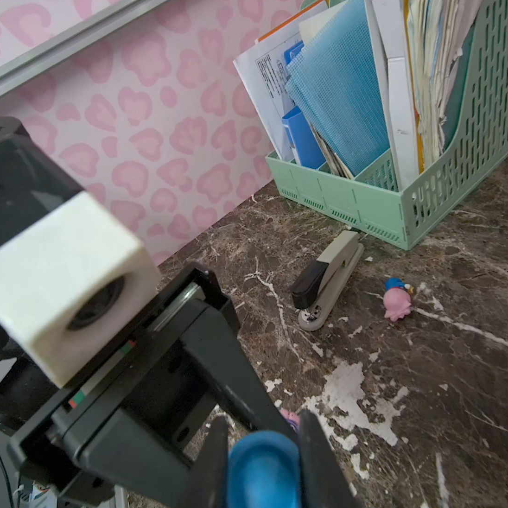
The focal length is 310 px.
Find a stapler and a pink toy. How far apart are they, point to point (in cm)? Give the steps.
Stapler: pixel (319, 284), depth ≈ 39.5 cm
Pink toy: pixel (396, 299), depth ≈ 36.0 cm
Gap in the image plane ≈ 8.4 cm
Depth gap = 39.5 − 36.0 = 3.5 cm
Distance = √(gap in the image plane² + depth gap²) = √(8.4² + 3.5²) = 9.1 cm
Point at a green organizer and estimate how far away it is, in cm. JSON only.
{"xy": [365, 203], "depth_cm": 44.5}
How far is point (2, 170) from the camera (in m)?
0.071
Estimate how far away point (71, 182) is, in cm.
7.5
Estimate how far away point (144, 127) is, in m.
0.627
